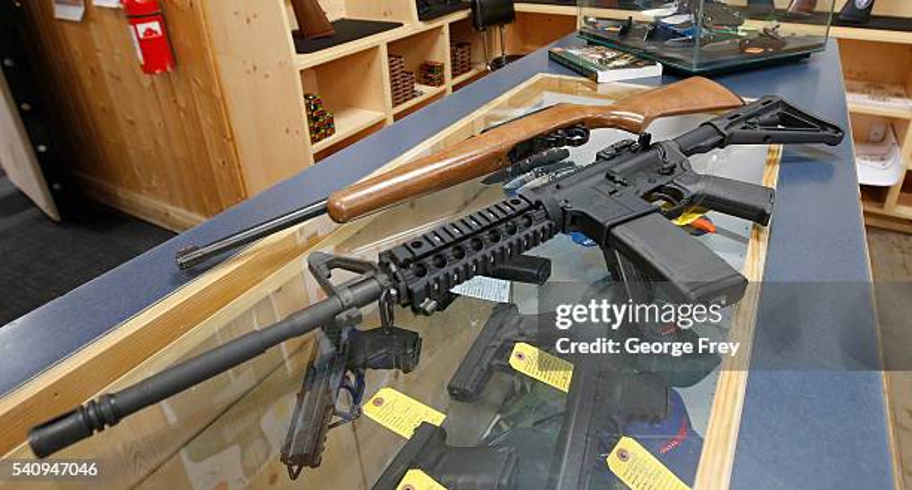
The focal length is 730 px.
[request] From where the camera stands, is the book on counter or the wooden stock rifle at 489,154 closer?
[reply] wooden stock rifle
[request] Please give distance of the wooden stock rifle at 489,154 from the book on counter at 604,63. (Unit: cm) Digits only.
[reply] 70
